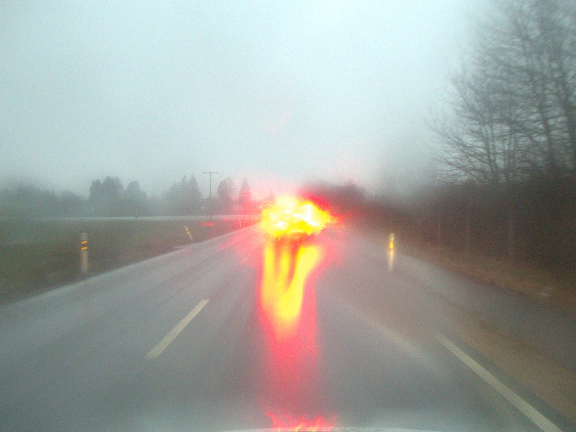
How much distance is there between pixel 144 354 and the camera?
21.2 feet

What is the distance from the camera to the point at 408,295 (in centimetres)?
1181

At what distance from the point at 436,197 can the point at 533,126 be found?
10798mm

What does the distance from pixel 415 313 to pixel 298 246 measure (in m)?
13.8

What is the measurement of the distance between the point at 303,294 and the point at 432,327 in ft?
47.8

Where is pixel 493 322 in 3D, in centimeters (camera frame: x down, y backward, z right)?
(162, -925, 330)

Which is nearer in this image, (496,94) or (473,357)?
(473,357)

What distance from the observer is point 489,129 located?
19.9 meters

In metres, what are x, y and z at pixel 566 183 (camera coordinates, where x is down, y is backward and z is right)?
(-1.01, -18.31, 8.92)

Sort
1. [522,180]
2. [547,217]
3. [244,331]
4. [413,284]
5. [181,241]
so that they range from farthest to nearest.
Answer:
1. [181,241]
2. [522,180]
3. [547,217]
4. [413,284]
5. [244,331]

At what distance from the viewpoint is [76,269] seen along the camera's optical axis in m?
16.8

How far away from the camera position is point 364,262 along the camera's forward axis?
64.4ft

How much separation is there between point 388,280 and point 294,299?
8.37 m

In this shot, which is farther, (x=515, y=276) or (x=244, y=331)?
(x=515, y=276)

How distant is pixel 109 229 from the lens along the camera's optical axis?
2852 centimetres

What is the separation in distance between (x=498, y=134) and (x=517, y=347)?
48.8ft

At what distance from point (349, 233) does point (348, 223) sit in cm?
59

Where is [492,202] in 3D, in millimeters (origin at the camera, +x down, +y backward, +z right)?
(-522, -23145, 8242)

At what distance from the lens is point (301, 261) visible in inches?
891

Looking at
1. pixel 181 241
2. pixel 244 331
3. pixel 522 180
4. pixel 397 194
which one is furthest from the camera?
pixel 397 194

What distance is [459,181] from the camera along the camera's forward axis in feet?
103

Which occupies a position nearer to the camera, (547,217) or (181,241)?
(547,217)

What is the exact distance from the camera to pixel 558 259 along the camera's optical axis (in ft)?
60.2
